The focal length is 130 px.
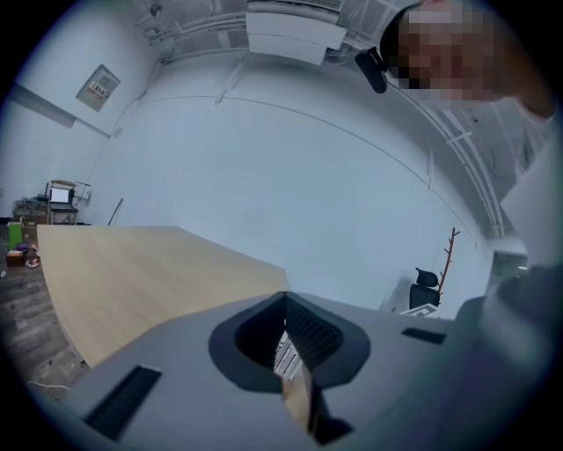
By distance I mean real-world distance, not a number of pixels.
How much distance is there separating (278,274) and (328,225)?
0.534 meters

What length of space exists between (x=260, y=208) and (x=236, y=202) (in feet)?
0.652

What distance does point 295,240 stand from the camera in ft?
3.286

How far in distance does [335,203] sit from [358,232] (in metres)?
0.321

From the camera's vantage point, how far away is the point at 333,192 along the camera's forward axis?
1.006 metres

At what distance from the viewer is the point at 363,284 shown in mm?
1028

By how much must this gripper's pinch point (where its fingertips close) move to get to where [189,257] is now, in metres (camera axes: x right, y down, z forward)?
(-0.462, 0.104, 0.458)

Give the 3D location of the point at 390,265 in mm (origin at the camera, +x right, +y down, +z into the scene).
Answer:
(1033, 382, 1034)

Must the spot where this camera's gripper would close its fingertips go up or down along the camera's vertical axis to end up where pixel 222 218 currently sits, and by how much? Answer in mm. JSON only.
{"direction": "up", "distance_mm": 113}

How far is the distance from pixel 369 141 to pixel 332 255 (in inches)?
44.79

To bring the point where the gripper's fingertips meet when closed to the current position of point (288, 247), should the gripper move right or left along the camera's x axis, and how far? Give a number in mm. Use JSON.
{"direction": "right", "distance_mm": 40}

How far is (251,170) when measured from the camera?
0.984m

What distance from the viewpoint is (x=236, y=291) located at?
1.544ft

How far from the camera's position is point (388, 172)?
1.022m

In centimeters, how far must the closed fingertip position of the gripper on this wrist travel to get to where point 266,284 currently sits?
58.6

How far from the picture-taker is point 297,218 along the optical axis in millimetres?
1000

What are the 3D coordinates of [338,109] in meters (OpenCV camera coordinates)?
(0.556, -1.145, 1.004)

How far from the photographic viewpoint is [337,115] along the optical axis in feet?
3.291

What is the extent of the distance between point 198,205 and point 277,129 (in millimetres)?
922

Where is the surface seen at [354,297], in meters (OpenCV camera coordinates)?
(0.661, 0.649, 1.028)

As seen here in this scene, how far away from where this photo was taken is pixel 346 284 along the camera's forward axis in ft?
3.354

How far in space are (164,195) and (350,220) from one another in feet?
5.353
